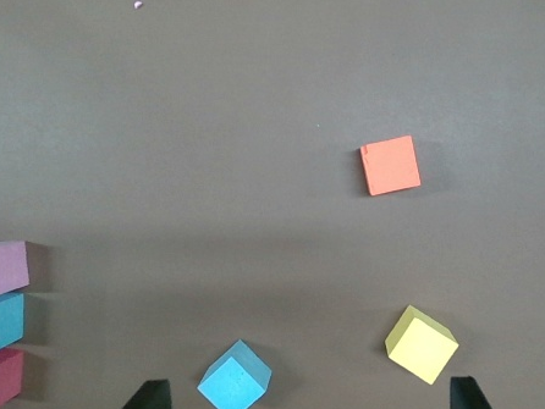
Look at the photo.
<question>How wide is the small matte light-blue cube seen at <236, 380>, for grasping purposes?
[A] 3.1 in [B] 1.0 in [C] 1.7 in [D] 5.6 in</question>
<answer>[A]</answer>
